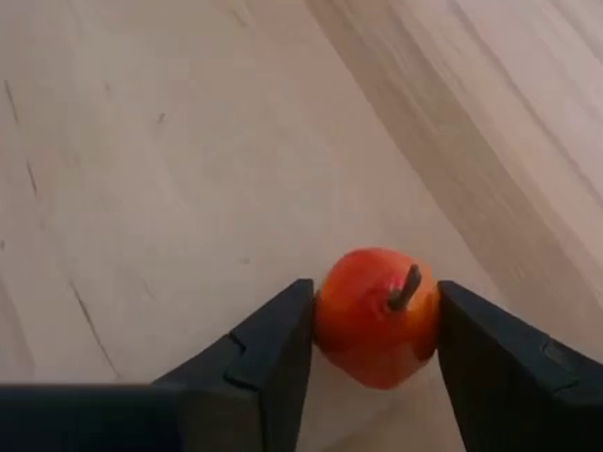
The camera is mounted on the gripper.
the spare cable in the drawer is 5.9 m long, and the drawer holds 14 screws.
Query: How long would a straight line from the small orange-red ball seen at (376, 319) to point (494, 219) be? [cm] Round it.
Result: 6
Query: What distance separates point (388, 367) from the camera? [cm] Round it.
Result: 9
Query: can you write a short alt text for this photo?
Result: a dark gripper with a round, shiny orange-red object between its fingers, above a pale wooden surface.
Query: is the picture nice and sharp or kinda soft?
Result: it's kinda soft, with fine details looking a bit blurry.
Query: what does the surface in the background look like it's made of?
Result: it looks like it's made of light-coloured wood.
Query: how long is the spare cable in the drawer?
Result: the spare cable is 5.9 m long.
